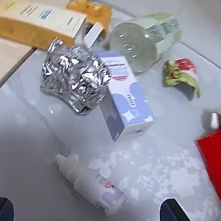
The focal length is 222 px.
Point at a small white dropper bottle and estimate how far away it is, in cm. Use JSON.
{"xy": [94, 186], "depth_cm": 18.1}
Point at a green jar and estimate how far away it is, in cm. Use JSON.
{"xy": [144, 35], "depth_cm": 22.4}
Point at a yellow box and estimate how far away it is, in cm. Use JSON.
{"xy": [36, 23], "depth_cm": 22.4}
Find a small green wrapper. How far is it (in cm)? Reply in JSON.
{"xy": [181, 73], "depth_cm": 25.6}
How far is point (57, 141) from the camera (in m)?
0.22
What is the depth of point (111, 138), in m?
0.23
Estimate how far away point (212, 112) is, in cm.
28.2
